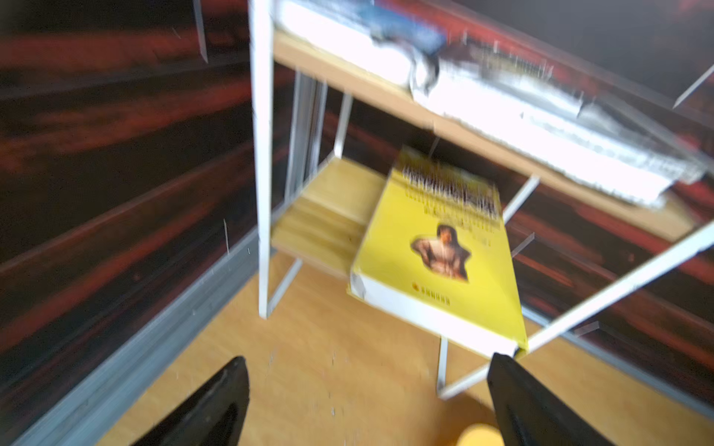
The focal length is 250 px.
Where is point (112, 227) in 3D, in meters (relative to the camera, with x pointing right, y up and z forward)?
(-0.259, -0.001, 0.255)

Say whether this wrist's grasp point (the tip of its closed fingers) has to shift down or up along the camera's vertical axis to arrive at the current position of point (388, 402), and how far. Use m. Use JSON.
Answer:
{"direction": "down", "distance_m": 0.179}

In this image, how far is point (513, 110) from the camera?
0.137 m

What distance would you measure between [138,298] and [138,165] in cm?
17.8

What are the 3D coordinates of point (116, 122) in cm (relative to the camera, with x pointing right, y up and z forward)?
(-21.6, 8.4, 21.6)

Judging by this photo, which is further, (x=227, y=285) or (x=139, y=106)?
(x=227, y=285)

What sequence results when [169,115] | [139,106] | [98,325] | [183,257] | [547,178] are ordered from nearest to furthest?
[547,178] < [139,106] < [169,115] < [98,325] < [183,257]

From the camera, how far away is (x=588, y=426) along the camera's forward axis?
65 mm

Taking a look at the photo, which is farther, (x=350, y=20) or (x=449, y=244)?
(x=449, y=244)

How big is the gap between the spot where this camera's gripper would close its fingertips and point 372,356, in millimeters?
317

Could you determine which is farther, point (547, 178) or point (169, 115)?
point (169, 115)

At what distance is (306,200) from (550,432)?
0.970 ft

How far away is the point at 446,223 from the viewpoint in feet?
1.024

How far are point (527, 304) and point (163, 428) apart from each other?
62.8 centimetres

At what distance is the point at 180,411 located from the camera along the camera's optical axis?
0.071 m

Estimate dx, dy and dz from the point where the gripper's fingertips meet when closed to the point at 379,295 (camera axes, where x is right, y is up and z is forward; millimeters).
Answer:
(12, -10, 138)

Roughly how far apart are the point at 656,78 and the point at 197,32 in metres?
0.509

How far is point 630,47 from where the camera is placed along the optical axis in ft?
0.935

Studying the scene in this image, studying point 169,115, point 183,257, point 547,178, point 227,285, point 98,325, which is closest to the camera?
point 547,178

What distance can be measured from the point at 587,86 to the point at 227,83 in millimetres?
445

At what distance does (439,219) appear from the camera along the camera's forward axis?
31.4 centimetres

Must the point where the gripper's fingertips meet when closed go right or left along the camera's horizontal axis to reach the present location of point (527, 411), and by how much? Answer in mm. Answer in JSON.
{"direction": "right", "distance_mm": 48}

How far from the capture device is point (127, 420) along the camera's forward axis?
270 millimetres

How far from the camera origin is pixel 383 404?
1.127 feet

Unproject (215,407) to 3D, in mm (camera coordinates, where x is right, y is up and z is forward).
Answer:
(-48, -54, 79)

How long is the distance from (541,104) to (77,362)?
506 millimetres

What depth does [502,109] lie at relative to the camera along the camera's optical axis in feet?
0.452
